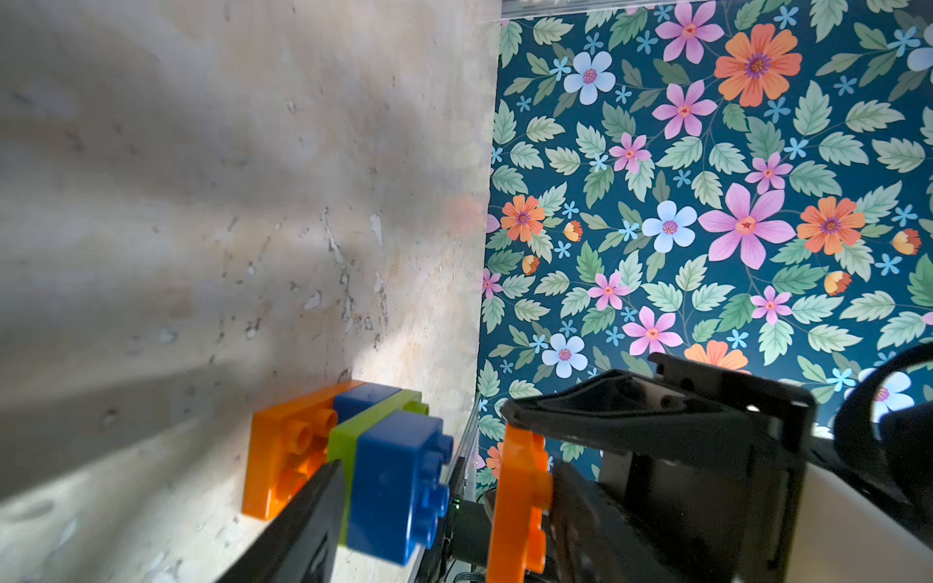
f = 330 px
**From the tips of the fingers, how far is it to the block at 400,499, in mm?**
16 mm

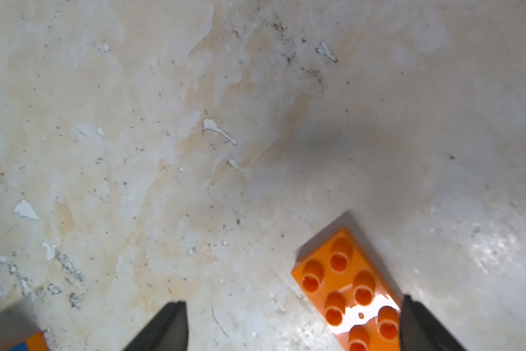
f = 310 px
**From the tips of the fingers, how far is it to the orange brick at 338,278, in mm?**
47 mm

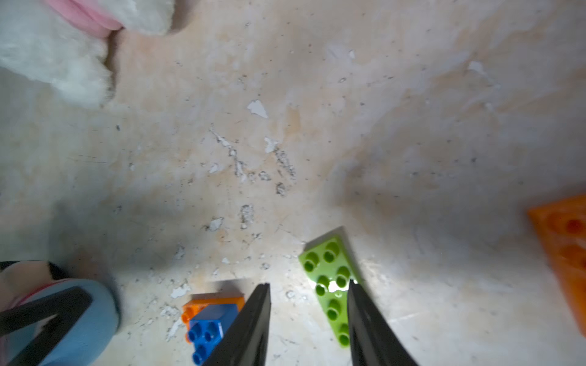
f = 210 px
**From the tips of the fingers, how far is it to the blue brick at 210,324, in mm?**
94 mm

